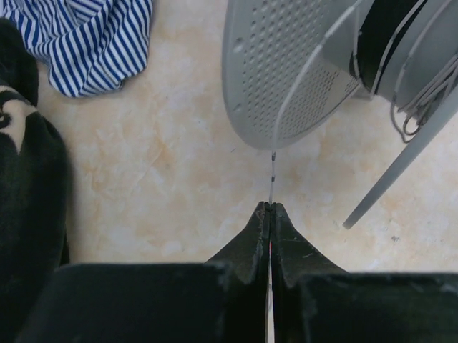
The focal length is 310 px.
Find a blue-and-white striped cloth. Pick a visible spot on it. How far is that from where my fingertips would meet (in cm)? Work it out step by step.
Where the fingertips would meet: at (271, 211), depth ≈ 14.9 cm
Blue-and-white striped cloth: at (86, 35), depth ≈ 36.4 cm
Ahead = object depth - fingertip depth = 36.4 - 14.9 = 21.5 cm
Right of the fingertips ≈ -22.0 cm
Down from the fingertips ≈ -18.2 cm
Distance = sqrt(ahead^2 + right^2 + down^2) = sqrt(21.5^2 + (-22.0)^2 + (-18.2)^2) = 35.7 cm
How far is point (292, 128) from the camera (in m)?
0.18
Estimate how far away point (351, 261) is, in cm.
33.3
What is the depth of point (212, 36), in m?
0.39
